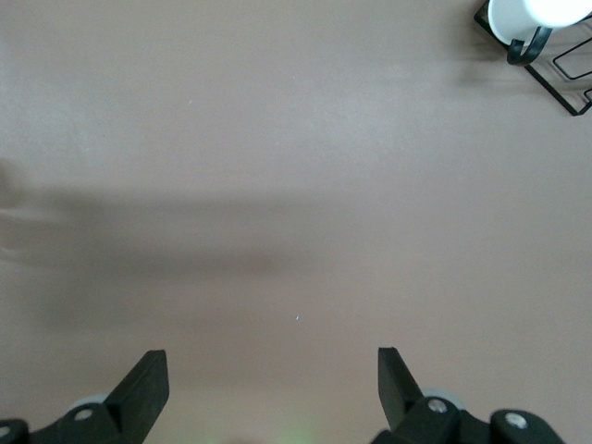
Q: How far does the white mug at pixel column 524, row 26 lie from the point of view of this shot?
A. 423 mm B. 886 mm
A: A. 423 mm
